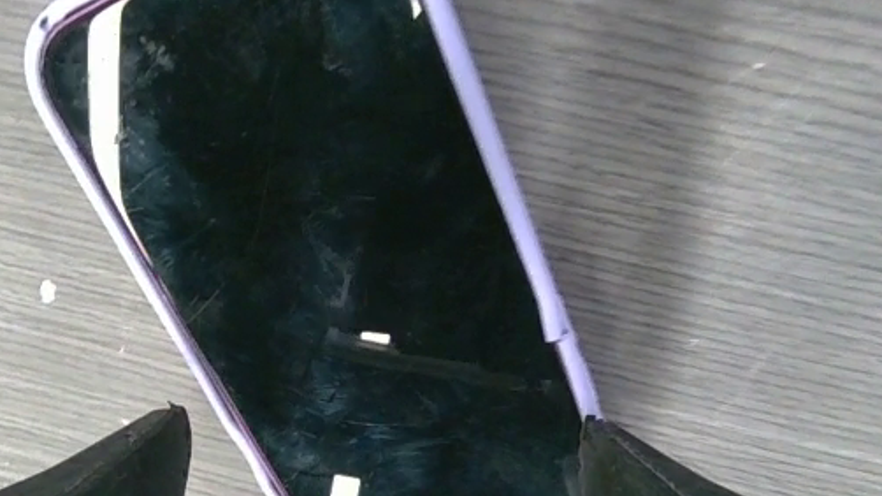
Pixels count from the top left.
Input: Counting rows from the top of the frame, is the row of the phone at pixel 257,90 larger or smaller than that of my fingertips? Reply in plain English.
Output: The row number is smaller for the phone at pixel 257,90.
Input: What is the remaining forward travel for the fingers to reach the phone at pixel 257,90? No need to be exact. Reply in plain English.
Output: The forward offset of the phone at pixel 257,90 from the gripper's fingertips along the approach axis is 0.03m.
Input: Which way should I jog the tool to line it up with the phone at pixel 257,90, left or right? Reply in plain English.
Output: To bring the tool in line with the phone at pixel 257,90, nudge it left.
